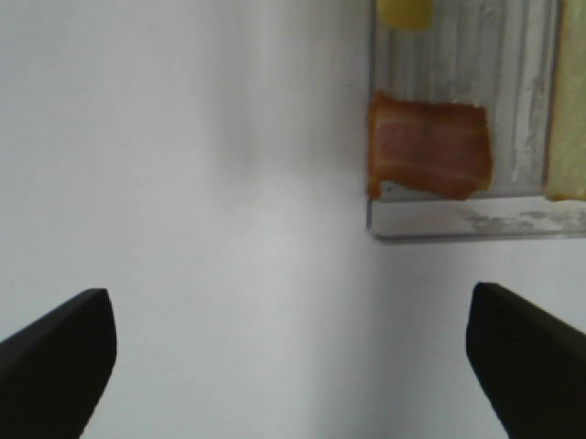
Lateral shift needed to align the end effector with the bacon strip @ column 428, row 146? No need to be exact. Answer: Should be 3 in to the right.
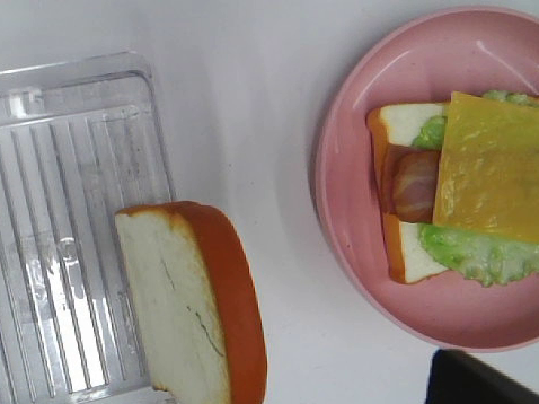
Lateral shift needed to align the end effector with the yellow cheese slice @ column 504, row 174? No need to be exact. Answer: Should be 7 in to the right.
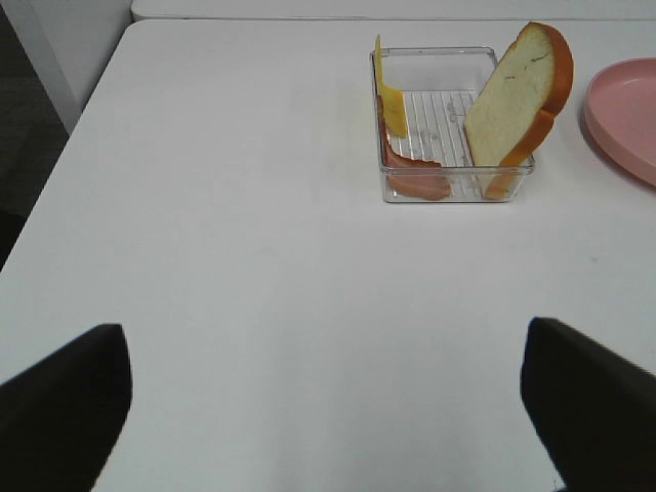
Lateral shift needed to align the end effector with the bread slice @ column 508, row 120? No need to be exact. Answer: Should be 7 in to the right.
